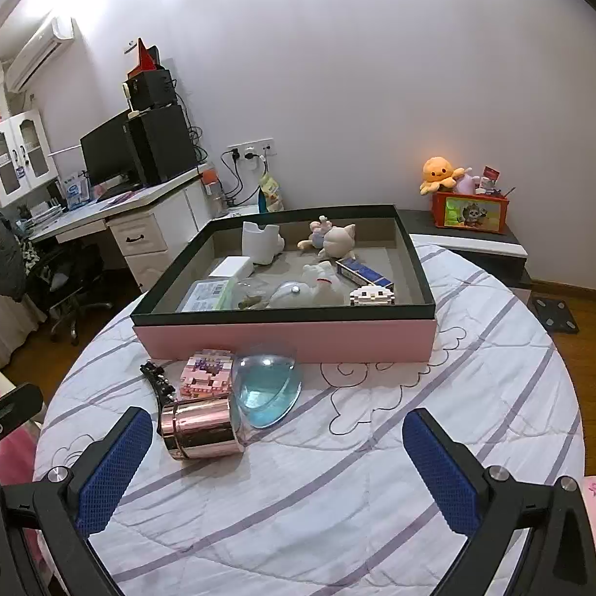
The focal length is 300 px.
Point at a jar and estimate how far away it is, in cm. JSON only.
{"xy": [203, 427], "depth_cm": 18.7}
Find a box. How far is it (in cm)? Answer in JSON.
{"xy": [286, 335], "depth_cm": 24.4}
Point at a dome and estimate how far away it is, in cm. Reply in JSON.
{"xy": [269, 389], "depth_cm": 24.5}
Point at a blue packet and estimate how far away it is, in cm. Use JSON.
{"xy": [365, 273], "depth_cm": 31.7}
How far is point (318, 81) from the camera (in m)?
0.980
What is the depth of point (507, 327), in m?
0.232
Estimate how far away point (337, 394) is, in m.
0.230
